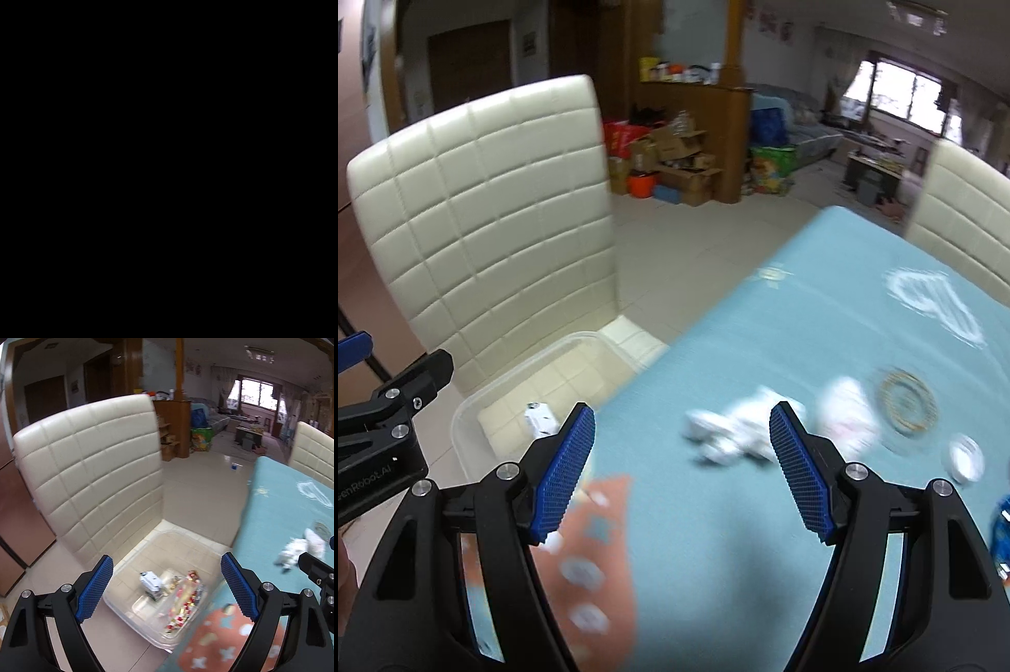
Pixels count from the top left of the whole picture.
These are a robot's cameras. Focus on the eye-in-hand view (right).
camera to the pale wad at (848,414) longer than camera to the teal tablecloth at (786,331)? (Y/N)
N
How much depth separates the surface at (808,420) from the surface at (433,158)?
roughly 6.7 centimetres
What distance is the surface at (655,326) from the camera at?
roughly 131.6 centimetres
